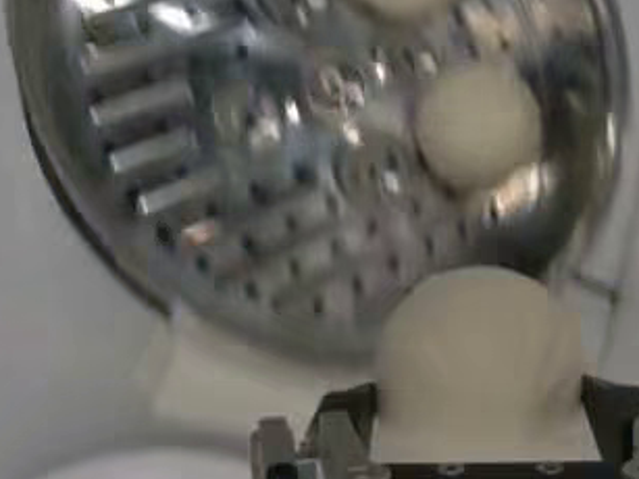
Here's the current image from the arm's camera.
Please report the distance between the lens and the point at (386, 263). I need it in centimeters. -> Approx. 38.6 cm
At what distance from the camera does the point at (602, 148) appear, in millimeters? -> Approx. 357 mm
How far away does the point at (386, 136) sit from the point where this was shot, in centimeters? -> Approx. 39.1 cm
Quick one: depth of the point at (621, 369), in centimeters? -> Approx. 57.7 cm
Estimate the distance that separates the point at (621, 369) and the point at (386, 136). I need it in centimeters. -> Approx. 34.4 cm
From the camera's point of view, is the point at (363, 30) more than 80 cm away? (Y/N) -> N
